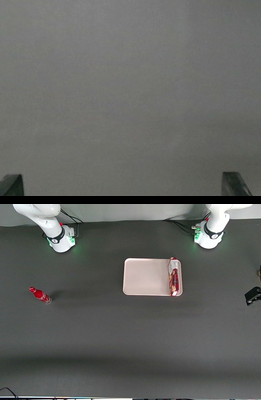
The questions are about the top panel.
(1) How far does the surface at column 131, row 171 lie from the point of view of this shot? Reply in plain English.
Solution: The range from the camera to the surface at column 131, row 171 is 60.0 centimeters.
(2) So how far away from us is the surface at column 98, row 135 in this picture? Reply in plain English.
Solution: In camera coordinates, the surface at column 98, row 135 has a depth of 59.5 centimeters.
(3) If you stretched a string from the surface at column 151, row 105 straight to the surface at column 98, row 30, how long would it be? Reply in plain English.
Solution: In the real scene, the surface at column 151, row 105 and the surface at column 98, row 30 are separated by 15.6 centimeters, point to point.
